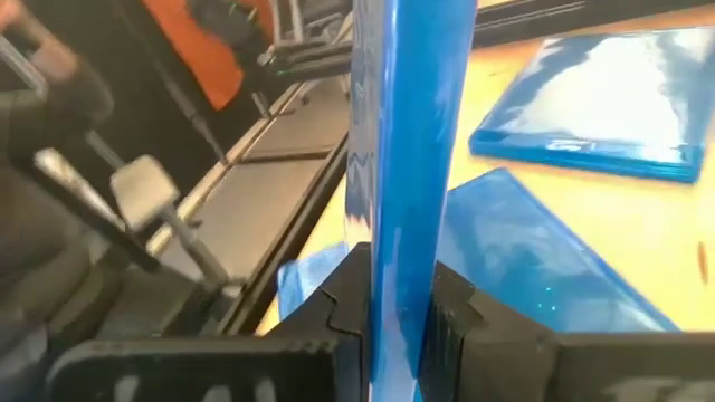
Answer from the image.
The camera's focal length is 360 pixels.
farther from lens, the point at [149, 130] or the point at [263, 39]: the point at [149, 130]
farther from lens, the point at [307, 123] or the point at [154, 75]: the point at [307, 123]
